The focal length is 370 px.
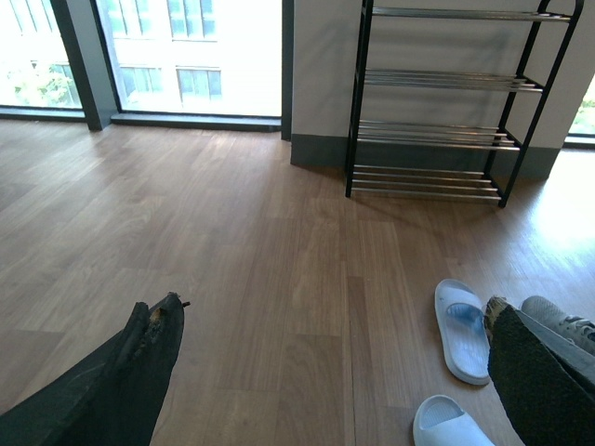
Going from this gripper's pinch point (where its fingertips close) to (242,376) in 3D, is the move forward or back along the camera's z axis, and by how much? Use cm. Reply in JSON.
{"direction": "forward", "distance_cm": 52.8}

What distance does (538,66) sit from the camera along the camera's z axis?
3.527 ft

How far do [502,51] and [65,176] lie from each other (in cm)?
146.1

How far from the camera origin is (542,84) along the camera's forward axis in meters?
1.097

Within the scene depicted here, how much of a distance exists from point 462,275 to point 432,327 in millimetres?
186

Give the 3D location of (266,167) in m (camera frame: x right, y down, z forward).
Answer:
(-0.110, -0.221, 1.356)

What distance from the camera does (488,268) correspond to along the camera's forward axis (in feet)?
2.821

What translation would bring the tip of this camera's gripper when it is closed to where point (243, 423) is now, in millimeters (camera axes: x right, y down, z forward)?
(-91, 277, 462)

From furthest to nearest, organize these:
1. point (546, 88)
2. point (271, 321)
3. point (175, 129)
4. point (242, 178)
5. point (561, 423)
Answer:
point (175, 129) > point (242, 178) > point (546, 88) > point (271, 321) > point (561, 423)

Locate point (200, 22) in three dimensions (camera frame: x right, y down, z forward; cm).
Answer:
(-42.8, -91.4, 163.6)

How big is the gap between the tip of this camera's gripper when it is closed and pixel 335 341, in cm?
62.2

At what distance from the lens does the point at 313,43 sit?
110.5cm

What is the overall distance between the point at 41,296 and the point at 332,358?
619mm

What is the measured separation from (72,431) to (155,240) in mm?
945

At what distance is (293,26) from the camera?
1325mm

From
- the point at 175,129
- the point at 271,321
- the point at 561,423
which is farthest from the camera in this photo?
the point at 175,129

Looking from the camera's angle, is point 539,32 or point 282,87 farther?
point 282,87

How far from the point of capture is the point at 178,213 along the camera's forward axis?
3.513ft

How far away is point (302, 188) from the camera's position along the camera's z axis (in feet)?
3.986

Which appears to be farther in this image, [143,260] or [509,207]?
[509,207]

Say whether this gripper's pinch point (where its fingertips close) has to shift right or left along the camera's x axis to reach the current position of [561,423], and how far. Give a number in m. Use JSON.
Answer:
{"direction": "right", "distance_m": 0.043}

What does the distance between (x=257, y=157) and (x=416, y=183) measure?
60.2 cm

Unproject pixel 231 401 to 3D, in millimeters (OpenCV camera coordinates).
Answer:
(-106, 280, 594)

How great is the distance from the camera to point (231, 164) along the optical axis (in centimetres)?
138.1

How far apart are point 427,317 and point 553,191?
31.00 inches

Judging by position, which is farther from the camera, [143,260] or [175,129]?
[175,129]

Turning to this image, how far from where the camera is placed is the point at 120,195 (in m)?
1.164
